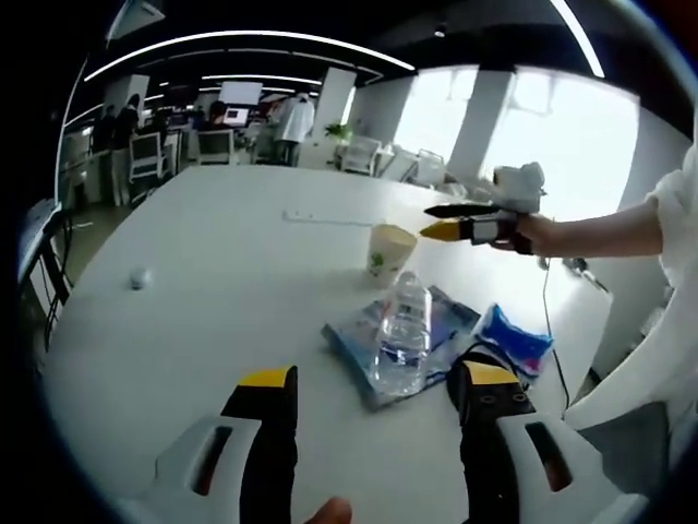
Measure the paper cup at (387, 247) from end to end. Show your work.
Actual size ≈ 9.5 cm
Endpoints: (370, 278), (399, 227)
Size in pixels = √((399 - 370)² + (278 - 227)²) = 59 px
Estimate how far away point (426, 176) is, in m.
2.247
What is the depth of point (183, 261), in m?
0.280
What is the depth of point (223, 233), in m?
0.374
